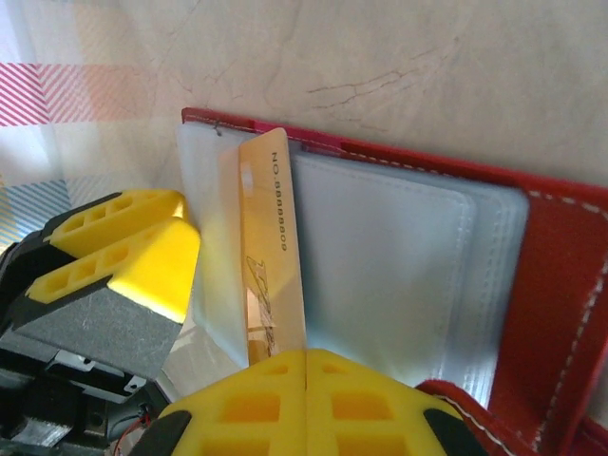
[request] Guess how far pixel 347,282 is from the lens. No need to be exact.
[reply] Around 9 cm.
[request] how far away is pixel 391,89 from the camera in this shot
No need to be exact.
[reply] 8 cm, roughly.
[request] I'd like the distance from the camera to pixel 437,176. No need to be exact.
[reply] The camera is 7 cm from pixel 437,176.
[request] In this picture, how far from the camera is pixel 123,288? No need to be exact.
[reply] About 13 cm.
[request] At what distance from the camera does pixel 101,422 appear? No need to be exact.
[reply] About 16 cm from the camera.
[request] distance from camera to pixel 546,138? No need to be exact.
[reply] Maybe 6 cm.
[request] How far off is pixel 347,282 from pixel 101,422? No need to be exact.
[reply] approx 14 cm
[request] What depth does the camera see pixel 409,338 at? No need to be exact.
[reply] About 8 cm.
